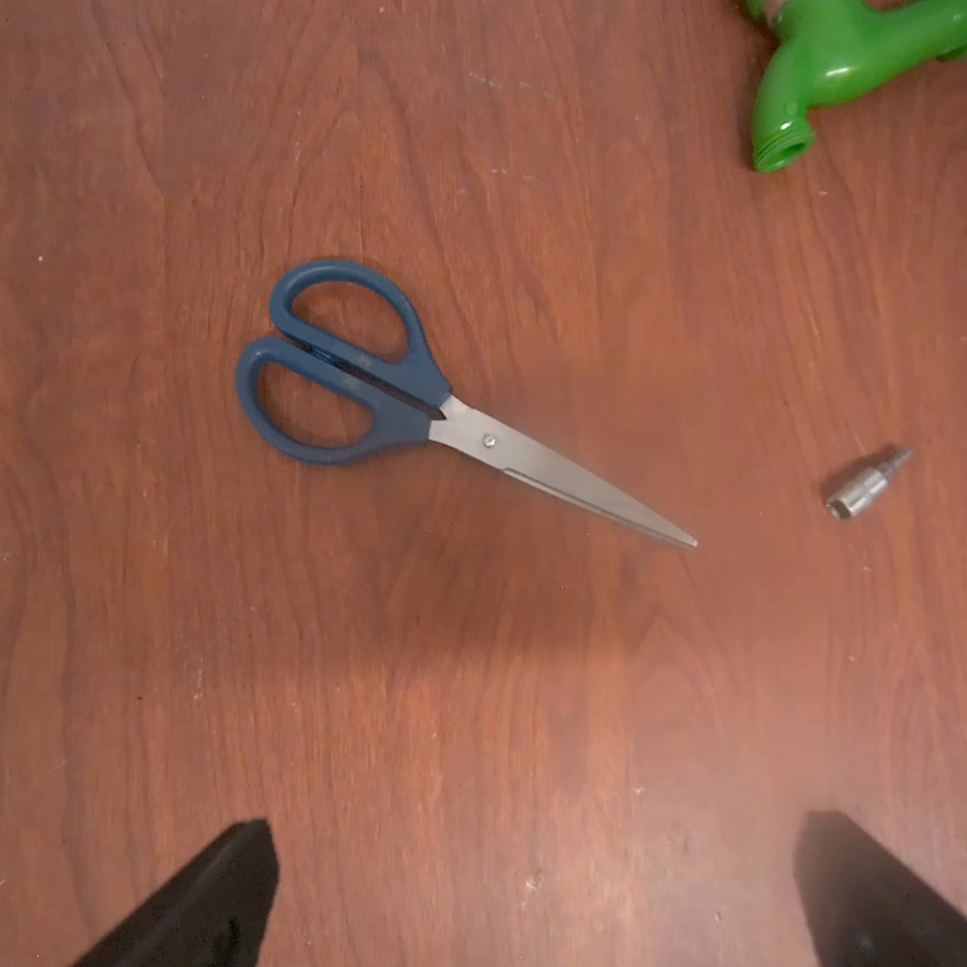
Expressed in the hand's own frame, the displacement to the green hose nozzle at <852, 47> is 106 mm to the right, 135 mm up and 178 mm forward.
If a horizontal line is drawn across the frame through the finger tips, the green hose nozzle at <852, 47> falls above it.
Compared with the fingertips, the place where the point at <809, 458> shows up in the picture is higher.
